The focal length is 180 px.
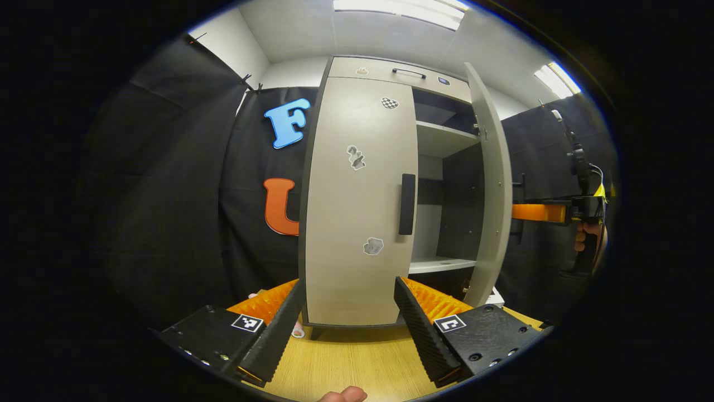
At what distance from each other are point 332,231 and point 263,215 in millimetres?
537

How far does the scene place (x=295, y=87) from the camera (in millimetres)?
784

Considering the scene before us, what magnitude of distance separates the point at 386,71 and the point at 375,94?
135 mm

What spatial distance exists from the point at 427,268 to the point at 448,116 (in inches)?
23.30

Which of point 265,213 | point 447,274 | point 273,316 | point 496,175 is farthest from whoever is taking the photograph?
point 265,213

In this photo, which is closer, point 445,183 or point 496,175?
point 496,175

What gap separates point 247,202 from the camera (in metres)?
0.73

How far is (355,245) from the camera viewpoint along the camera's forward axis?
37.0cm

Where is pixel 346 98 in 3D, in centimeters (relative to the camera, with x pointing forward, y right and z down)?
(37.0, -2.3, -29.7)

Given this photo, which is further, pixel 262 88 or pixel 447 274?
pixel 262 88

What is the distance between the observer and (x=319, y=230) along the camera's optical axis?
365 mm

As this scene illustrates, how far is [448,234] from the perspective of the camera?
59.3cm

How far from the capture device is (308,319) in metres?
0.37

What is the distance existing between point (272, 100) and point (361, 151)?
82.1 centimetres

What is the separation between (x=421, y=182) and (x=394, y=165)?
32.2 cm

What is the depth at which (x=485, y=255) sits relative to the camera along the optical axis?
1.230 ft

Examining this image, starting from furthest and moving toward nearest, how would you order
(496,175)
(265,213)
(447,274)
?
(265,213) → (447,274) → (496,175)

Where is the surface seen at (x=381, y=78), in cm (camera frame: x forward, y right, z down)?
(38.4, 7.4, -40.6)

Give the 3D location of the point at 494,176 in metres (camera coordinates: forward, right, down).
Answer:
(0.360, 0.364, -0.082)

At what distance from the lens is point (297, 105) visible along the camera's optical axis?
2.556 ft

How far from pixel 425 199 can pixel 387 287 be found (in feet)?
1.37

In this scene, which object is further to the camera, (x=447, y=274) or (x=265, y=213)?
(x=265, y=213)

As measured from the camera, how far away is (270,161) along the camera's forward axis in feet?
2.48
